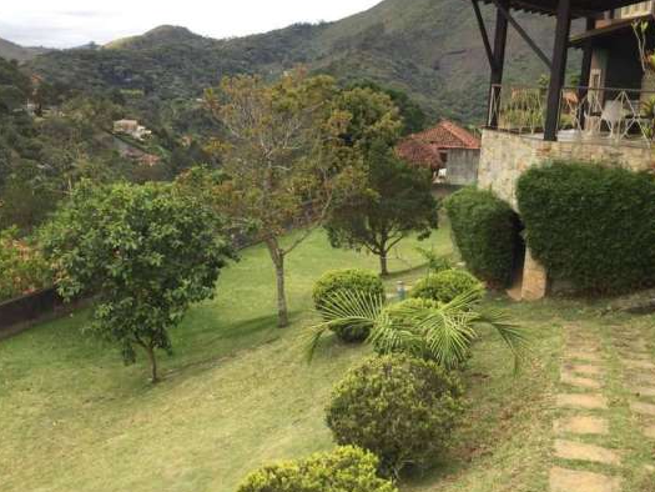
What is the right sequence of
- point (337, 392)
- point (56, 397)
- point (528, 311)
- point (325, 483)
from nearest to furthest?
point (325, 483)
point (337, 392)
point (528, 311)
point (56, 397)

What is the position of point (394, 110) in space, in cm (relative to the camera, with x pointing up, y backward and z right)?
(853, -3994, 424)

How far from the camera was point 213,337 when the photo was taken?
17268 millimetres

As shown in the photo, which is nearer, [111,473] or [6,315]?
[111,473]

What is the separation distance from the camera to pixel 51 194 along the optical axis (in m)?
27.9

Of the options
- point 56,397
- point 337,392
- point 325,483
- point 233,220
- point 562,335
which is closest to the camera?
point 325,483

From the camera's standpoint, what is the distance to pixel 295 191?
18252 mm

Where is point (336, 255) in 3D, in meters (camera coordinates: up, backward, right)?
(-0.39, -26.96, 0.37)

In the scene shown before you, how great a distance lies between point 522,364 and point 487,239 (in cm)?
443

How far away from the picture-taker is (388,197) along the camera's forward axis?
68.2 ft

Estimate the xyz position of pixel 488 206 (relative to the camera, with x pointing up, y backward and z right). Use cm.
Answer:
(75, -1207, 305)

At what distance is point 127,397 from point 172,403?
72.9 inches

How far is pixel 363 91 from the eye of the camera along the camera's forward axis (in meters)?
40.4

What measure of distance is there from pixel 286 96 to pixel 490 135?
6337mm

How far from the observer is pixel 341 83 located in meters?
78.8

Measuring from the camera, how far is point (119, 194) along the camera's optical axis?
1551 centimetres

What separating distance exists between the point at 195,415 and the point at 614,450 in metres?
7.67

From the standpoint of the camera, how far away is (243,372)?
1302 centimetres

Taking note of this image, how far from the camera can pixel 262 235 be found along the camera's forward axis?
16.9m

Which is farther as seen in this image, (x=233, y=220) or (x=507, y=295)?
(x=233, y=220)

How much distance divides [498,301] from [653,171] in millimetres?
7250

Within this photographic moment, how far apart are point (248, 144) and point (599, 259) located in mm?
10105

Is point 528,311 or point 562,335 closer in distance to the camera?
point 562,335
